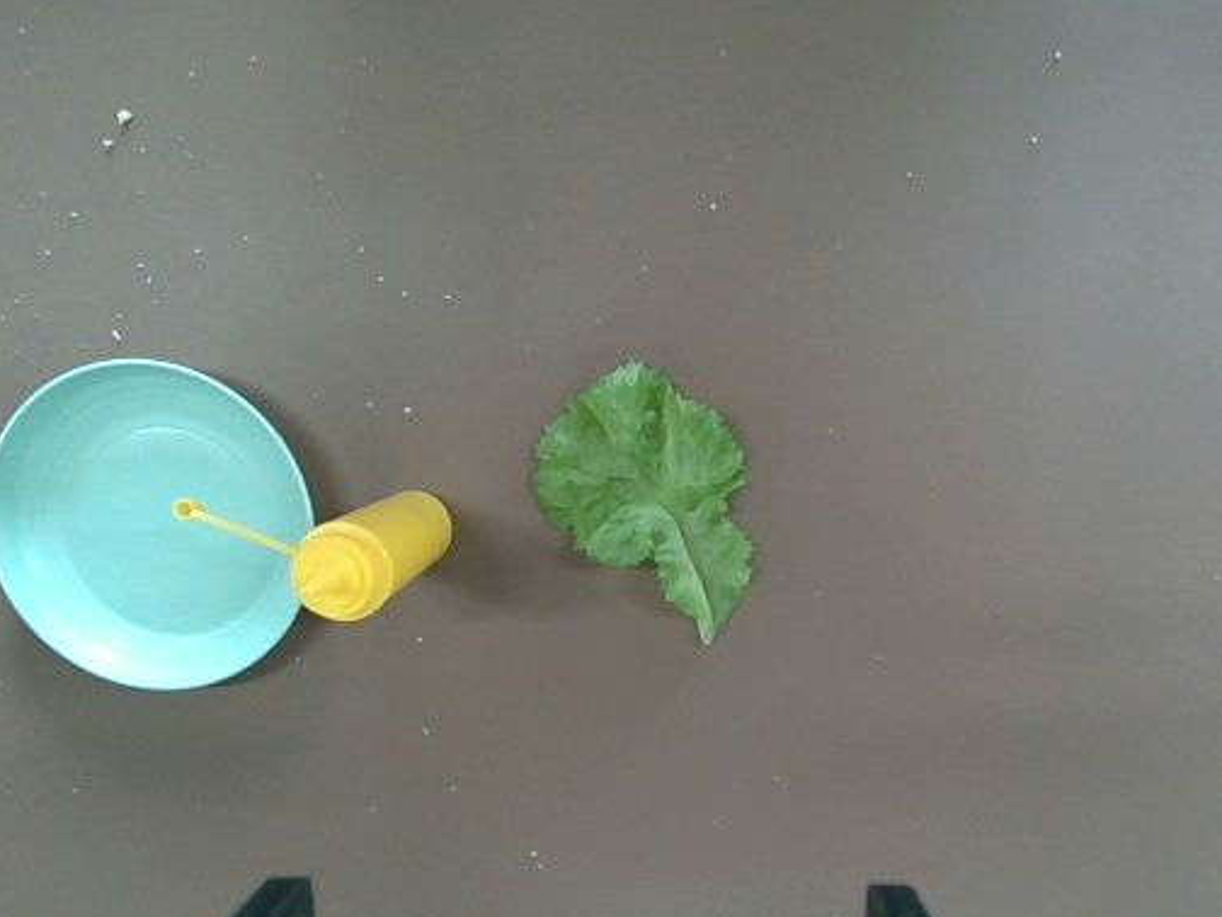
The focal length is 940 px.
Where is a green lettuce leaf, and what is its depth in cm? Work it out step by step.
Location: (641, 464)
Edges: (559, 414), (750, 556)
Size in pixels = √((750 − 559)² + (556 − 414)²) = 238 px
Actual size ≈ 14.3 cm
Distance from the camera = focal length × actual size / size in pixels = 940 × 14.3 / 238 = 56.5 cm
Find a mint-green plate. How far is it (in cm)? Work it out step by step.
Location: (151, 597)
Edges: (120, 681), (170, 365)
Size in pixels = √((170 − 120)² + (681 − 365)²) = 320 px
Actual size ≈ 19.5 cm
Distance from the camera = focal length × actual size / size in pixels = 940 × 19.5 / 320 = 57.3 cm
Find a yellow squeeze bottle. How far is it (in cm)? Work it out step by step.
Location: (355, 559)
Edges: (343, 518), (399, 587)
Size in pixels = √((399 − 343)² + (587 − 518)²) = 89 px
Actual size ≈ 4.2 cm
Distance from the camera = focal length × actual size / size in pixels = 940 × 4.2 / 89 = 44.4 cm
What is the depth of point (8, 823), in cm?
61.5
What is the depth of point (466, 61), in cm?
52.5
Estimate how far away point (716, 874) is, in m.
0.616
